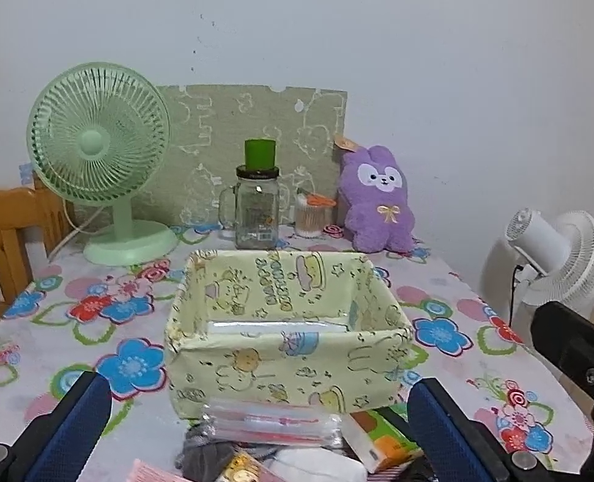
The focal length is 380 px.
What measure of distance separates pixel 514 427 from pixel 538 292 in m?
0.574

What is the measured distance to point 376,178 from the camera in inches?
27.07

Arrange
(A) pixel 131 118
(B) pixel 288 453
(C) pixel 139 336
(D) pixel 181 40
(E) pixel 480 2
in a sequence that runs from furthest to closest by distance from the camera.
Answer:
(E) pixel 480 2 > (D) pixel 181 40 > (A) pixel 131 118 > (C) pixel 139 336 > (B) pixel 288 453

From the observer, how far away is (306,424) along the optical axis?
9.95 inches

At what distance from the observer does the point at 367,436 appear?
25.2 cm

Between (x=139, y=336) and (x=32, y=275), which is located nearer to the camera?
(x=139, y=336)

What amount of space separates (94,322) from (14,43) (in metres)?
0.615

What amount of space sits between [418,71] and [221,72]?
405 millimetres

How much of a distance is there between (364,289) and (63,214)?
23.67 inches

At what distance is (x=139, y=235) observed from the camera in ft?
2.046

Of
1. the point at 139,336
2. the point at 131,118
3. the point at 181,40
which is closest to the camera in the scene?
the point at 139,336

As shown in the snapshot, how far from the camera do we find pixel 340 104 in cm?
71.7

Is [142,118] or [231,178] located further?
[231,178]

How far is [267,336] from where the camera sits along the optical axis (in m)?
0.264

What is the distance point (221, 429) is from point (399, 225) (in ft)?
1.715

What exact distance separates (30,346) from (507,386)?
1.825ft

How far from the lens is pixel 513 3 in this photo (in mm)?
672

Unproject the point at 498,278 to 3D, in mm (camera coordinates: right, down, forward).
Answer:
(571, 94, 953)

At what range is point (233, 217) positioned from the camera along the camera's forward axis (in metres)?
0.759

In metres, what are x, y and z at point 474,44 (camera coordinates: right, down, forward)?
(0.411, -0.450, 0.705)

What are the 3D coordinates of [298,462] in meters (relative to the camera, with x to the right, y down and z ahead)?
(0.005, 0.161, 0.242)

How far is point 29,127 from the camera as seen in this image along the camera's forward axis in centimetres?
42.0

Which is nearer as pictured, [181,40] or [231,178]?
[181,40]
